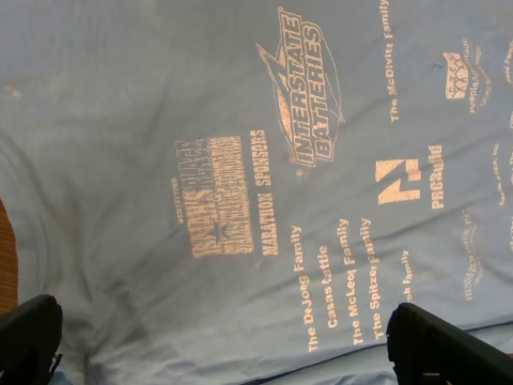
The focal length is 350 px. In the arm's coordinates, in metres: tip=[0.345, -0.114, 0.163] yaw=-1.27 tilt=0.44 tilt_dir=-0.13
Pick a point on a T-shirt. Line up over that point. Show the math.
T-shirt: at (275, 167)
Spot straight below the gripper: (184, 225)
Gap right in the image ≈ 0.068 m
Gap up in the image ≈ 0.044 m
Image right, in the arm's axes = (cos(yaw), sin(yaw)) = (cos(-1.27), sin(-1.27)) = (0.296, -0.955)
Image up, in the arm's axes = (-sin(yaw), cos(yaw)) = (0.955, 0.296)
Move = gap right × image right + gap up × image up = 0.068 × (0.296, -0.955) + 0.044 × (0.955, 0.296) = (0.062, -0.052) m
New position = tip + move = (0.345, -0.114) + (0.062, -0.052) = (0.407, -0.166) m
Length of the move = √(0.062² + (-0.052)²) = 0.081 m
Already lined up (within 0.02 m)? 0.081 ≥ 0.02, so no
